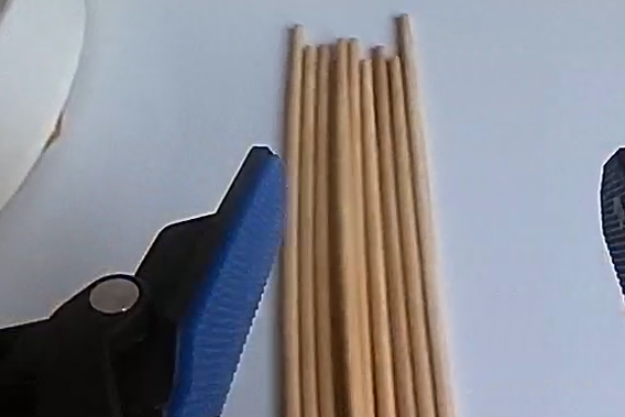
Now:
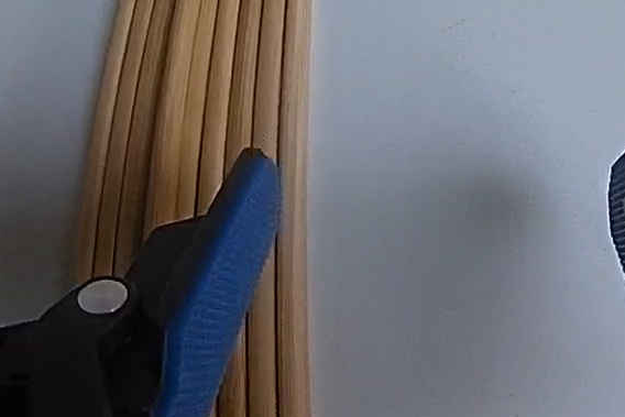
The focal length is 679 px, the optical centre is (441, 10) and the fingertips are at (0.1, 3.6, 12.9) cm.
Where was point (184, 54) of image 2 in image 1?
[346, 214]
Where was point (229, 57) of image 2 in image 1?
[378, 217]
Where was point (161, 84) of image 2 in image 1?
[333, 238]
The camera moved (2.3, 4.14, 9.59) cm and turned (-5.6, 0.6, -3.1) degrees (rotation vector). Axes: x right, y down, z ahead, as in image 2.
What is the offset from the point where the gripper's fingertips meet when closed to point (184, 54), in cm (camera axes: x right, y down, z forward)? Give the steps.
Match in image 1: (346, 214)
Lens distortion: large, but it mostly cancels out here
Without the rotation = (346, 214) rotated by (5.6, -0.6, 3.1) degrees = (332, 138)
Parallax in x = 332 - 184 = 148 px
Pixels from centre = 332 - 441 = -109 px
Depth = (focal length · move right - pixels from centre · move ahead) / parallax = (679 · 2.3 - (-109) · 9.59) / 148 = (1561.7 - (-1045.31)) / 148 = 2607.01 / 148 = 17.6 cm
Right of the camera ≈ -7.0 cm
Down from the camera ≈ 1.2 cm
From the fingertips = (right, down, depth) - fingertips = (-7.0, 1.2, 17.6) - (0.1, 3.6, 12.9) = (-7.1, -2.4, 4.7) cm
Between the fingers? no
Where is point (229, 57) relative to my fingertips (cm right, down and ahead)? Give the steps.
Match in image 1: (378, 217)
Lens distortion: small
Without the rotation = (378, 217) rotated by (5.6, -0.6, 3.1) degrees = (363, 143)
Parallax in x = 363 - 229 = 134 px
Pixels from centre = 363 - 441 = -78 px
Depth = (focal length · move right - pixels from centre · move ahead) / parallax = (679 · 2.3 - (-78) · 9.59) / 134 = (1561.7 - (-748.02)) / 134 = 2309.72 / 134 = 17.2 cm
Right of the camera ≈ -5.6 cm
Down from the camera ≈ 1.3 cm
From the fingertips = (right, down, depth) - fingertips = (-5.6, 1.3, 17.2) - (0.1, 3.6, 12.9) = (-5.7, -2.3, 4.3) cm
Between the fingers? no
